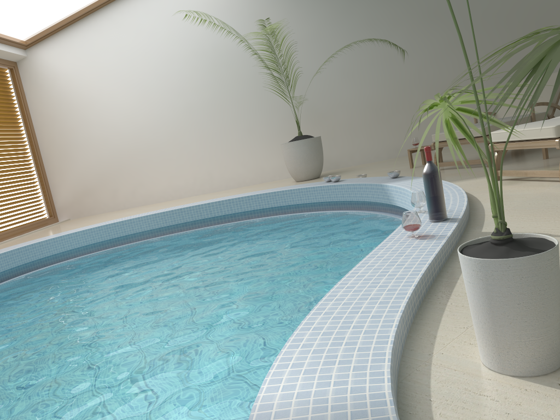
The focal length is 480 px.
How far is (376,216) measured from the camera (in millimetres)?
5072

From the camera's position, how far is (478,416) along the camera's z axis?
113 cm

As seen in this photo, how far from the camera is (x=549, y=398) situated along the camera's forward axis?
115 cm

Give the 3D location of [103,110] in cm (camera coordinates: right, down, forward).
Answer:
(-323, -182, 885)

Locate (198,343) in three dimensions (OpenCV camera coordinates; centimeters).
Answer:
(-44, 71, 260)

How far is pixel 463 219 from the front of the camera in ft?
9.24

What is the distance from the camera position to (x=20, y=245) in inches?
228

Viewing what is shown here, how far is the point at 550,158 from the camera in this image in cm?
494

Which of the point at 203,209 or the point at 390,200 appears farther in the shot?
the point at 203,209

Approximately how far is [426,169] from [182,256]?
2959mm

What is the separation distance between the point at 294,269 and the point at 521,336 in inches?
98.2

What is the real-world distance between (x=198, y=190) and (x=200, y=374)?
6.91 m

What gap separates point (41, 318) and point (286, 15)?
21.4 feet

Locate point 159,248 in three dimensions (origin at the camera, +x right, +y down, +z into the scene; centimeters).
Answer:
(-141, 45, 571)

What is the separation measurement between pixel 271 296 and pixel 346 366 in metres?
1.82

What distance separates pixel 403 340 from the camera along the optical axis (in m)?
1.56

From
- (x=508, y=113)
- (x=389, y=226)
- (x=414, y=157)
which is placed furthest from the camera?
(x=414, y=157)

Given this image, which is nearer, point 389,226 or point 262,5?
point 389,226

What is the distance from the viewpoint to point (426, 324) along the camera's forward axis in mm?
1679

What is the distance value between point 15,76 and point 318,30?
5.49 meters

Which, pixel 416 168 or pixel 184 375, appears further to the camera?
pixel 416 168

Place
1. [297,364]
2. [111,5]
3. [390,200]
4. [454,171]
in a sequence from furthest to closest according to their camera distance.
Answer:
[111,5] > [454,171] > [390,200] > [297,364]

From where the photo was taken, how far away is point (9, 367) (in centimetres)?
280
